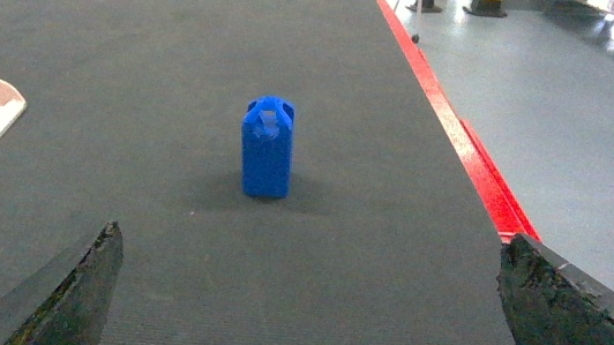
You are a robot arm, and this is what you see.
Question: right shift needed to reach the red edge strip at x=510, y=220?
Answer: yes

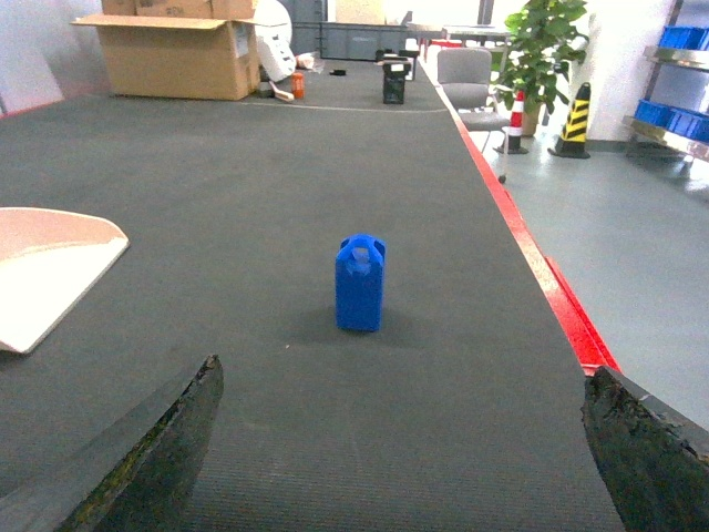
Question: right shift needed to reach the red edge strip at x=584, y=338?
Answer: yes

